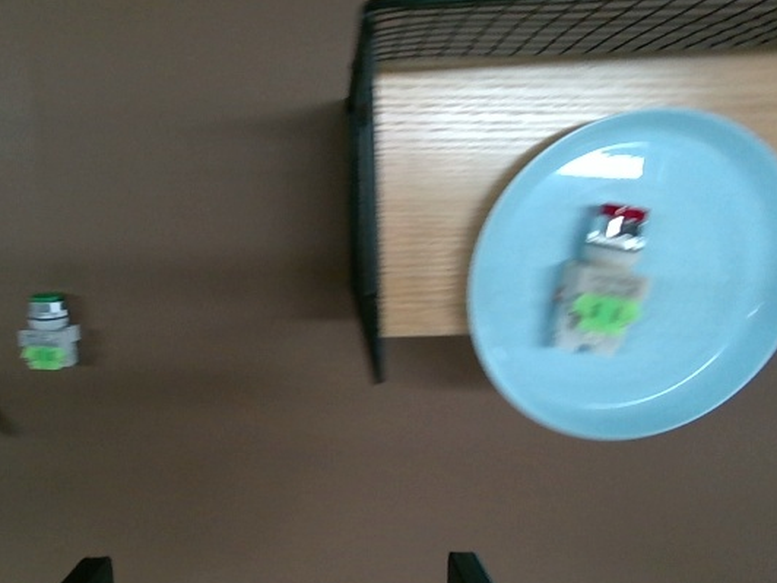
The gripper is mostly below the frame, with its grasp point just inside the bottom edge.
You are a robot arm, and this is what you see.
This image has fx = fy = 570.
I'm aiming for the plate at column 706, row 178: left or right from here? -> Right.
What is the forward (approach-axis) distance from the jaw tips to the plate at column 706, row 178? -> 16.2 cm.
